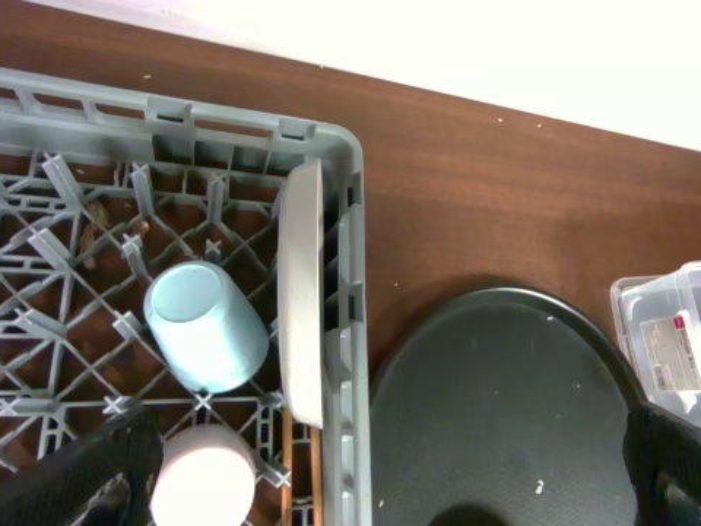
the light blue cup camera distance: 301 mm
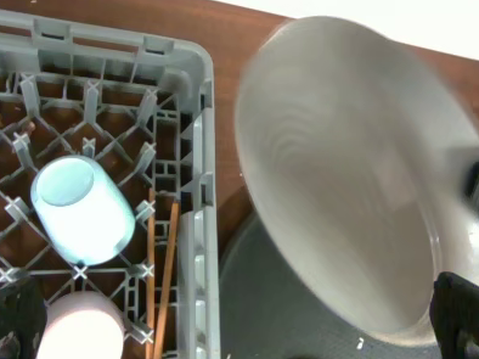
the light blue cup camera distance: 301 mm
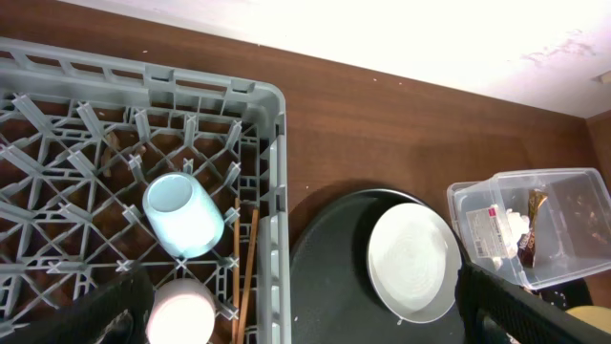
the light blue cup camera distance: 304 mm
